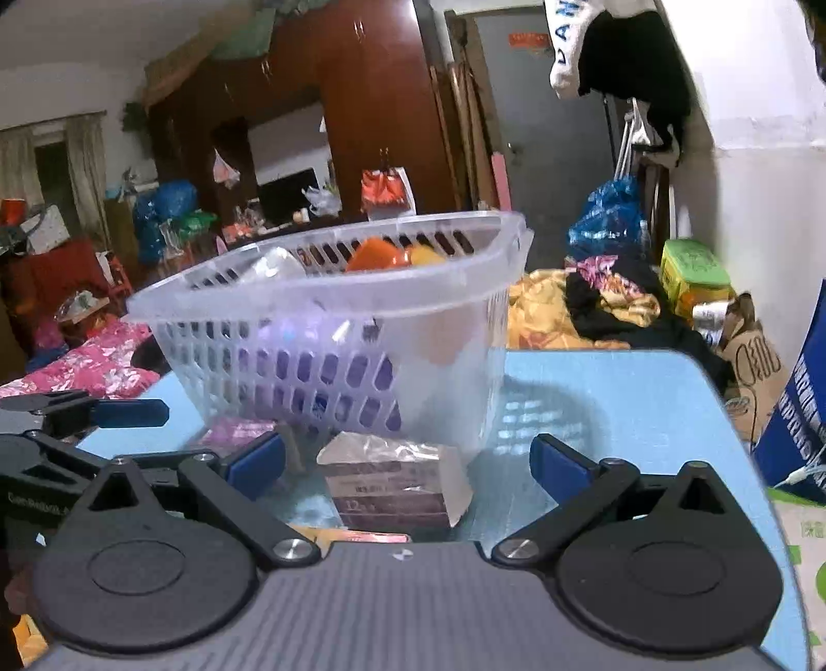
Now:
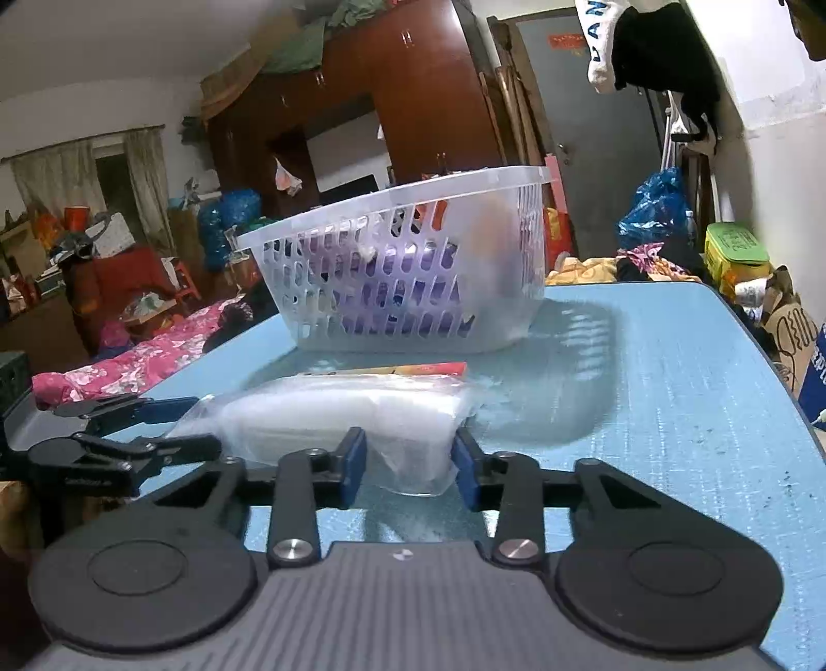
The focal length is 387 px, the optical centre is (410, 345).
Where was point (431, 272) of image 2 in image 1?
[360, 390]
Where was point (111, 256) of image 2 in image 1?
[46, 252]
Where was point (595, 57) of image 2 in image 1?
[560, 60]
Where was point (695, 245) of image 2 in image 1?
[648, 257]
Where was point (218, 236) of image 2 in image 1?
[153, 230]
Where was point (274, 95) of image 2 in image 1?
[218, 83]
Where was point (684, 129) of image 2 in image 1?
[647, 140]
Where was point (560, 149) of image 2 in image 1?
[509, 149]
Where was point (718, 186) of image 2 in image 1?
[677, 198]
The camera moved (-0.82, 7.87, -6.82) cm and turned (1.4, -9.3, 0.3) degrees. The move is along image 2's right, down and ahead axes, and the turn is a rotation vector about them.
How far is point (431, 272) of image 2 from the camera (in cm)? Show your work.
Same point in image 1: (360, 390)
Lens distortion: small
With the camera's turn undone = (360, 390) rotated by (-1.4, 9.3, -0.3) degrees = (423, 399)
Shift in y = 399 - 272 = 127 px
Pixels from centre = 399 - 345 = 54 px
Depth = (focal length × move down - pixels from centre × move ahead) / shift = (387 × 7.87 - 54 × (-6.82)) / 127 = (3045.69 - (-368.28)) / 127 = 3413.97 / 127 = 26.9 cm
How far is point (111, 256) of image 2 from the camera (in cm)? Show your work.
Same point in image 1: (46, 252)
Lens distortion: too large to triangulate
Depth ≈ 230.6 cm
